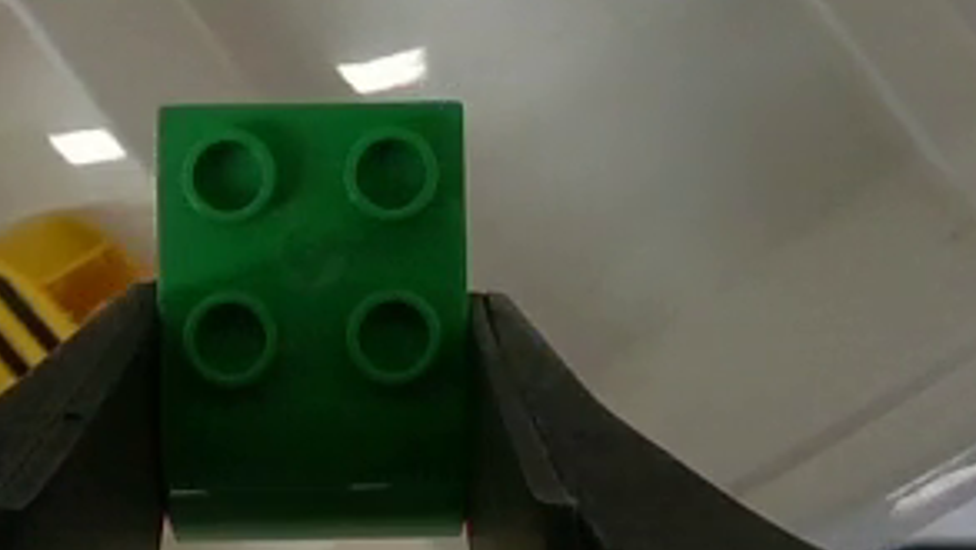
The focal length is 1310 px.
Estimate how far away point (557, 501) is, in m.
0.086
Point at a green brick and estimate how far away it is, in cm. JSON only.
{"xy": [314, 221], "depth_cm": 13.1}
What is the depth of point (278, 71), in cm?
24.7
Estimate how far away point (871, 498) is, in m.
0.149
